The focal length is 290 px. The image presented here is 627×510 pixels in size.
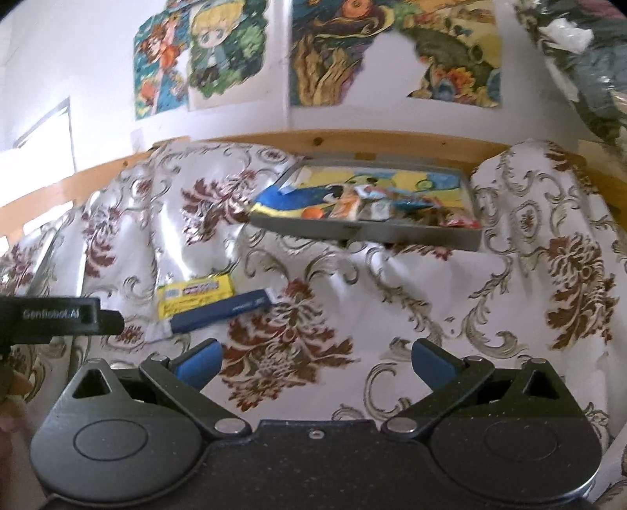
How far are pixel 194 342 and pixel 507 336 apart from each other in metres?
0.355

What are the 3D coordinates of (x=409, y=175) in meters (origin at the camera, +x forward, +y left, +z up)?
(0.557, -0.189, 0.193)

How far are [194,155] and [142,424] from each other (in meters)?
0.589

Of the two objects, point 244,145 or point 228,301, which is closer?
point 228,301

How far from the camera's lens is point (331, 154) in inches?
24.77

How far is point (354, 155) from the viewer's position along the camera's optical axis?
62.0 centimetres

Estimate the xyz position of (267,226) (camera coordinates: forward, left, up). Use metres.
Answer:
(0.438, 0.075, 0.067)

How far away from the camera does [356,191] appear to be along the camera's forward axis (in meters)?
0.467

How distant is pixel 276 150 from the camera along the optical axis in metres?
0.598

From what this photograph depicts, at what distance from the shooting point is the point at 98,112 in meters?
0.758

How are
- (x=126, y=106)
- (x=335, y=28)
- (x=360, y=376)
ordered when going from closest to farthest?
(x=360, y=376) → (x=335, y=28) → (x=126, y=106)

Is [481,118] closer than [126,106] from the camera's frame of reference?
Yes

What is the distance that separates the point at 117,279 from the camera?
14.21 inches

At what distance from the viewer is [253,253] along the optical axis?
1.286 ft

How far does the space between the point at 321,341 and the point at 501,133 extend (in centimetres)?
65.2

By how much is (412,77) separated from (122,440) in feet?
2.476

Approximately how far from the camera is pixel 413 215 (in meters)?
0.391

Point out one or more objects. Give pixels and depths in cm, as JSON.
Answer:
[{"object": "grey tray", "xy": [364, 234], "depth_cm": 39.9}, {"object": "wooden rail", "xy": [352, 139], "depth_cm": 60.4}, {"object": "shiny white cloth", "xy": [392, 297], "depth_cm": 35.0}, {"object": "yellow snack packet", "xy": [194, 296], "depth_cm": 36.4}, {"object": "dark blue snack bar", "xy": [221, 310], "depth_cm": 34.2}]
